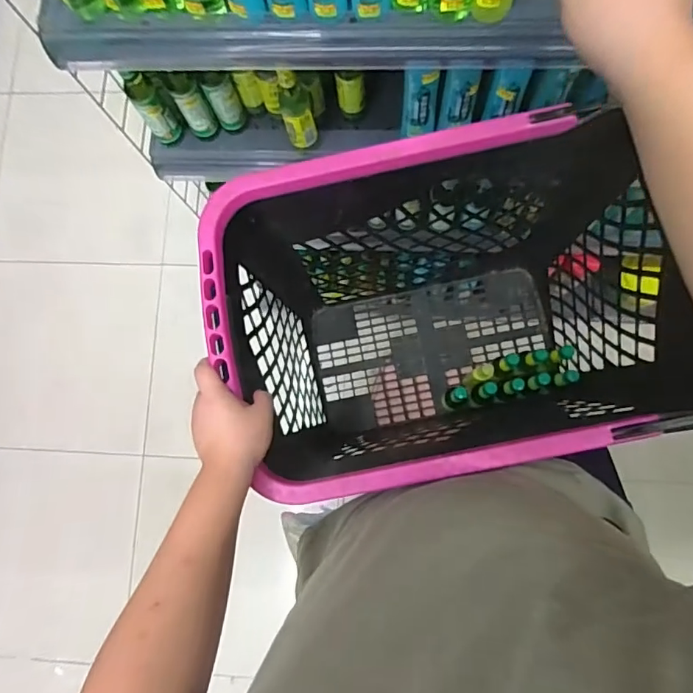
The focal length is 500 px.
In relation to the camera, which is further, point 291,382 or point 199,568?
point 291,382

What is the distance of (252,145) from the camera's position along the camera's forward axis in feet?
2.570

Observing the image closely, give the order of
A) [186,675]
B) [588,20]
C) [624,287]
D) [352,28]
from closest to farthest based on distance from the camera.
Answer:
[588,20] → [186,675] → [352,28] → [624,287]

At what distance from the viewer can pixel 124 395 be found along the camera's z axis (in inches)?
81.66

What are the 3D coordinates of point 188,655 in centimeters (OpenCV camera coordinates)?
(-12.2, 23.9, 37.7)

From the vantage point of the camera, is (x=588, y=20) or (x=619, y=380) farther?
(x=619, y=380)

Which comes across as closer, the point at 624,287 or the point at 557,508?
the point at 557,508

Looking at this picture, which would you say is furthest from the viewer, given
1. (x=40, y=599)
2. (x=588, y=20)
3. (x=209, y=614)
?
(x=40, y=599)

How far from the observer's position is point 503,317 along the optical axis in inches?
38.53

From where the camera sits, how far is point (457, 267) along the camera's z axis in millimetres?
984

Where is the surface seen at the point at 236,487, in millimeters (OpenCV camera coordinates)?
(-105, 136, 475)

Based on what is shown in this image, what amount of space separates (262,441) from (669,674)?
15.40 inches

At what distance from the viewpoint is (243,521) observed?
38.51 inches

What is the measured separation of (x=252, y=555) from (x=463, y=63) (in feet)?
2.965

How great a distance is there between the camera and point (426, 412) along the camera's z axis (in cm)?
96.0

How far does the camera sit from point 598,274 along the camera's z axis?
2.447ft

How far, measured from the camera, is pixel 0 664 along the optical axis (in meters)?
1.595

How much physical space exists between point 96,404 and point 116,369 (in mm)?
161

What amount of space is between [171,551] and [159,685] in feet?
0.320

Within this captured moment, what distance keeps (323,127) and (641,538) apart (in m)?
0.665

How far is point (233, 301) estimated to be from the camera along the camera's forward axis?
0.605 metres

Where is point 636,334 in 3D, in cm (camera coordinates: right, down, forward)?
(39.9, -1.5, 67.2)

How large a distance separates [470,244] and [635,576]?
601 mm
